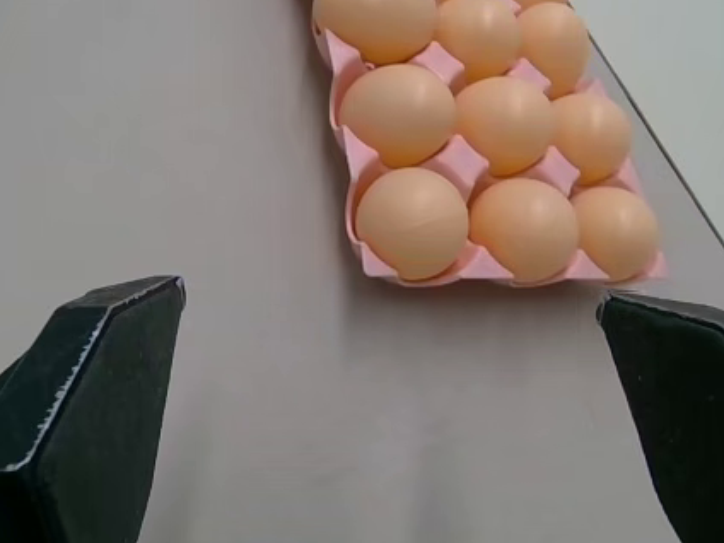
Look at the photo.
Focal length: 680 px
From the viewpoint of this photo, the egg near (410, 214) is 22 centimetres away.
